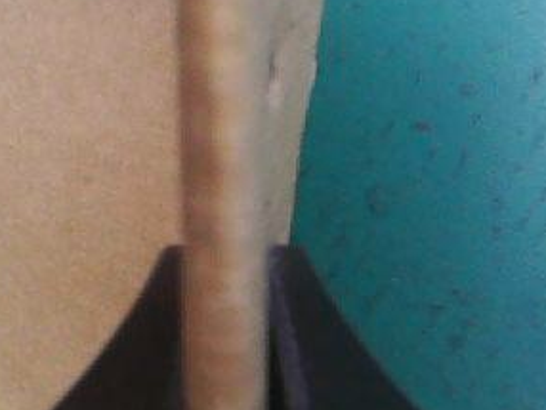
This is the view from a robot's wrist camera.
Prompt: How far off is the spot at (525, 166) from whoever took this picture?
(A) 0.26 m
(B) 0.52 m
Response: A

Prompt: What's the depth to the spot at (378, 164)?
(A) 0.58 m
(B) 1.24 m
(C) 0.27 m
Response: C

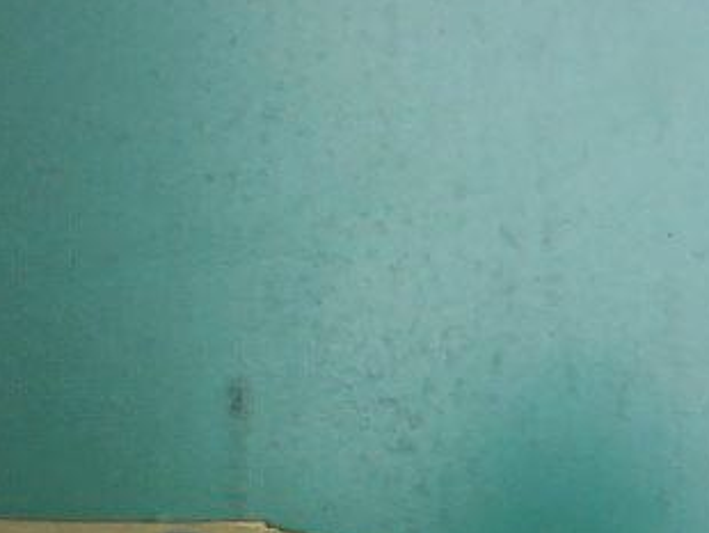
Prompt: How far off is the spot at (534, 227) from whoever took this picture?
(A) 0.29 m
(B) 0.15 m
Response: A

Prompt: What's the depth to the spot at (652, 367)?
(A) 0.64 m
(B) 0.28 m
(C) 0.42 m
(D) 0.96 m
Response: B

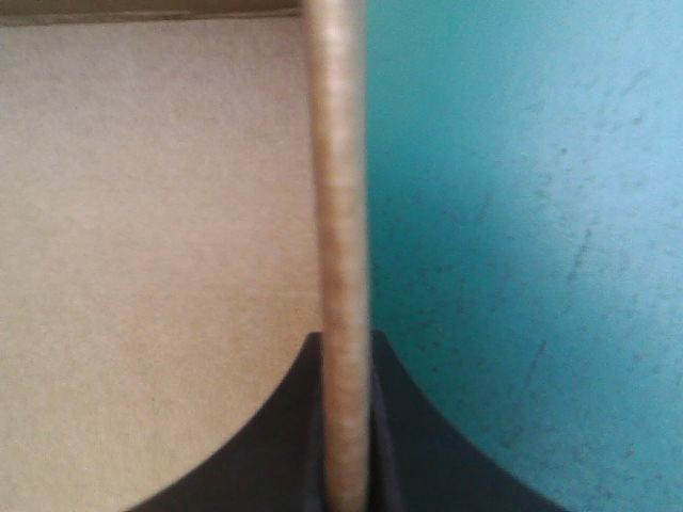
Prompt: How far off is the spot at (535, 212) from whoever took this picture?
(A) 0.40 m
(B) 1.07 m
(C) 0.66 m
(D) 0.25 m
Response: D

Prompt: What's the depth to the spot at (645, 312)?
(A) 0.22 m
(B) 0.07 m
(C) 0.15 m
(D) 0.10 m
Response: A

